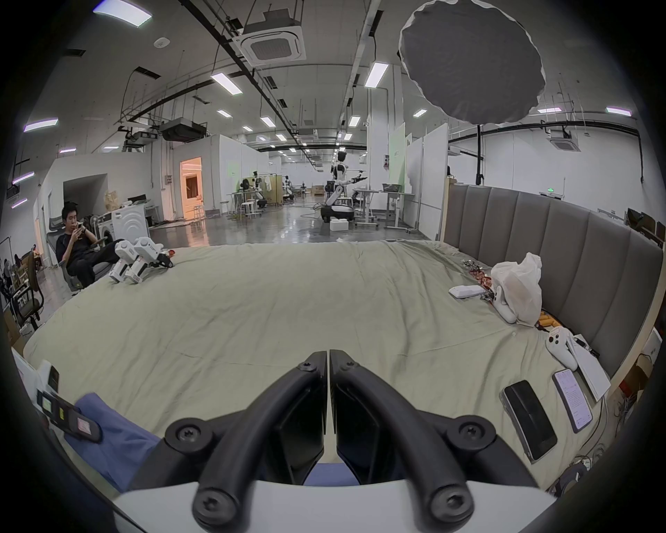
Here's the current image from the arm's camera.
The difference in camera distance, the spot at [475, 135] minus the spot at [180, 250], is 4.12 m.
The distance between the lens and the spot at [479, 142] is 0.97 m.
Between the spot at [320, 434] and the spot at [277, 211], the one lying at greater depth is the spot at [277, 211].
The spot at [253, 128] lies at roughly 5.82 m from the camera.
The depth of the spot at [301, 185] is 6.42 m.
The straight-line distance between the spot at [479, 142] and the spot at [253, 128] is 7.63 m.
